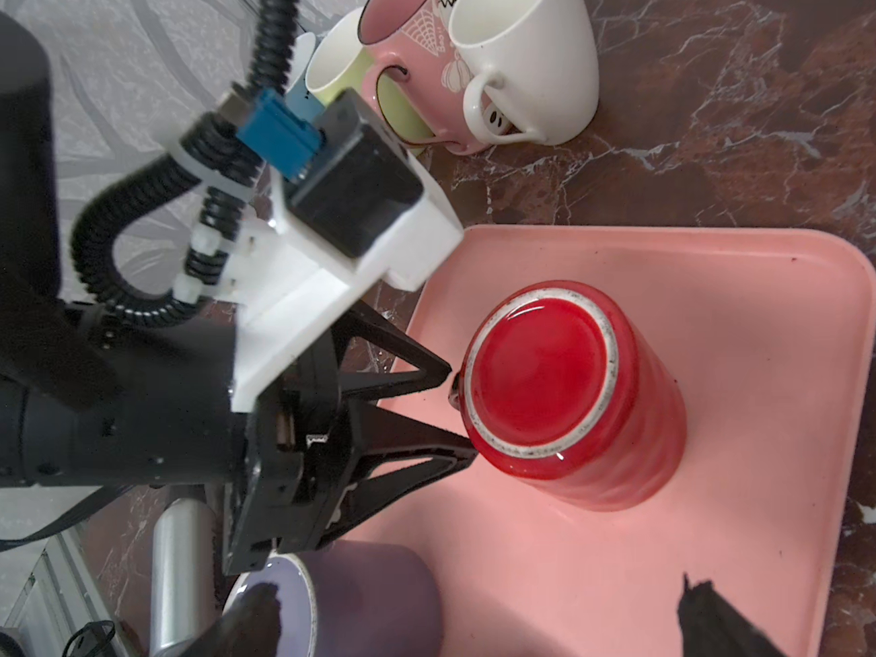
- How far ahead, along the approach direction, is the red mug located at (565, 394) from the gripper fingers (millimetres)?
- 89 millimetres
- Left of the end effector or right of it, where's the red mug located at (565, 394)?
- right
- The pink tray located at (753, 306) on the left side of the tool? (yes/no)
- no
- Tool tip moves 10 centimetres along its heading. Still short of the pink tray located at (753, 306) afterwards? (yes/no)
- yes
